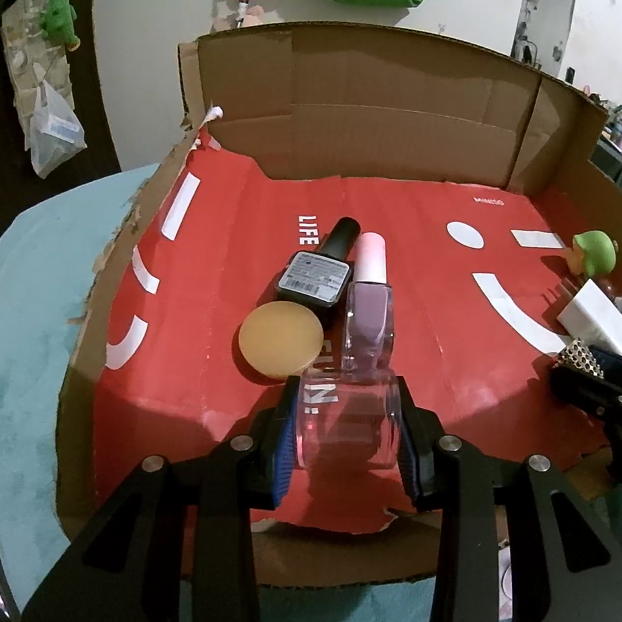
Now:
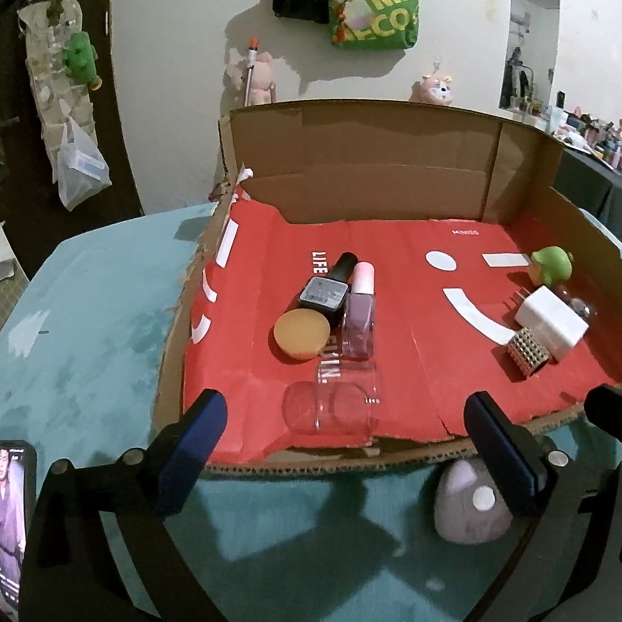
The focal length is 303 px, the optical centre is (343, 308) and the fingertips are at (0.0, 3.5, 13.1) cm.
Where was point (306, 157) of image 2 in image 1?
[296, 94]
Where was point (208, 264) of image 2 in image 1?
[143, 237]
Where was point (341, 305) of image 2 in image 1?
[339, 297]
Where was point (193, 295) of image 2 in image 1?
[115, 288]
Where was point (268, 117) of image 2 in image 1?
[248, 42]
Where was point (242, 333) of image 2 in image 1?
[194, 338]
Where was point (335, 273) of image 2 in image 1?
[330, 246]
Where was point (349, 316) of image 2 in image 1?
[354, 319]
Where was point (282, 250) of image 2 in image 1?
[258, 214]
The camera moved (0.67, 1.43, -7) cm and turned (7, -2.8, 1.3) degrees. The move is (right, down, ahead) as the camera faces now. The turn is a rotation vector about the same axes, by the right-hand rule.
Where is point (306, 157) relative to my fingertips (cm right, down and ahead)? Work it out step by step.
In image 1: (296, 94)
Lens distortion: too large to triangulate
Estimated depth ~ 27.2 cm
Right of the camera ~ -3.7 cm
Down from the camera ~ -15.0 cm
From the fingertips = (right, down, depth) - fingertips = (-3.7, -15.0, 27.2) - (0.0, 3.5, 13.1) = (-3.7, -18.5, 14.1) cm
Between the fingers? no
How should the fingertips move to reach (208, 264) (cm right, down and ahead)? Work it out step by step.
In image 1: (143, 237)
Lens distortion: too large to triangulate
Estimated depth ~ 18.9 cm
Right of the camera ~ -9.2 cm
Down from the camera ~ -3.0 cm
From the fingertips = (right, down, depth) - fingertips = (-9.2, -3.0, 18.9) - (0.0, 3.5, 13.1) = (-9.2, -6.5, 5.8) cm
Between the fingers? no
